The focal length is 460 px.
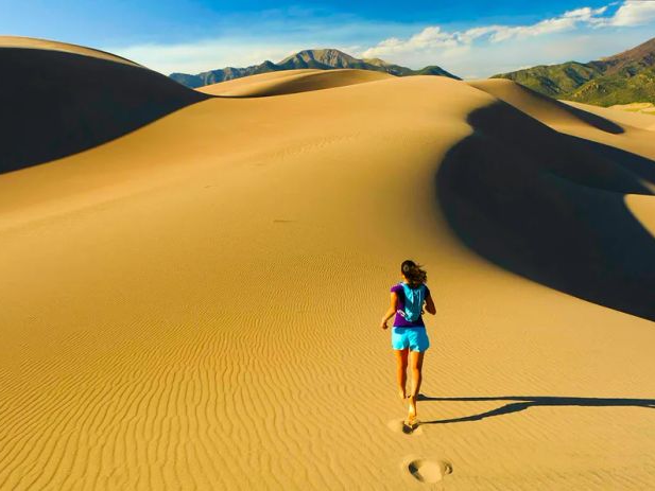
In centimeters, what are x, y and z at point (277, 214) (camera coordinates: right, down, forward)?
(-152, -94, 1382)

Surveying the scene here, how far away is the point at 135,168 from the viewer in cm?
2375

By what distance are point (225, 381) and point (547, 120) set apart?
217ft

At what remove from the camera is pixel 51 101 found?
30748mm

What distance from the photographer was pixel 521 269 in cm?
1350

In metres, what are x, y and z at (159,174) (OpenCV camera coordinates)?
(-7.86, -3.33, 21.15)

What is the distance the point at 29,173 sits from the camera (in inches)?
926

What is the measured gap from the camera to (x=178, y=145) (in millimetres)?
27112

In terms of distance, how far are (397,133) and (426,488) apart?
1994 cm

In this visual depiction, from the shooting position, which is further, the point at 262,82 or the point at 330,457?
the point at 262,82

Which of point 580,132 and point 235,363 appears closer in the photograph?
point 235,363

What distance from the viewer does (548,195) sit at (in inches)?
801

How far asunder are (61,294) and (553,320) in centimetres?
1014

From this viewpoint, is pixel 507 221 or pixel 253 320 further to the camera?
pixel 507 221

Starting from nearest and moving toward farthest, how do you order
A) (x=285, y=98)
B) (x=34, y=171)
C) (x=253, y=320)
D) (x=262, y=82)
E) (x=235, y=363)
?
(x=235, y=363) → (x=253, y=320) → (x=34, y=171) → (x=285, y=98) → (x=262, y=82)

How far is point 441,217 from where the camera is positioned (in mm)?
15146

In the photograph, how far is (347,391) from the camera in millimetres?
6369

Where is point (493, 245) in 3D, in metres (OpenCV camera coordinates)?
(5.21, 0.00, 14.51)

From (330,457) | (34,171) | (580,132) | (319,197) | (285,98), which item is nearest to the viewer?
(330,457)

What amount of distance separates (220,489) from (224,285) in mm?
5956

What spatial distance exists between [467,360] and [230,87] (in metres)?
74.0

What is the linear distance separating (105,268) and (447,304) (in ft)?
25.8

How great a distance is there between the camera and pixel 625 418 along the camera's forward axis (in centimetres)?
579
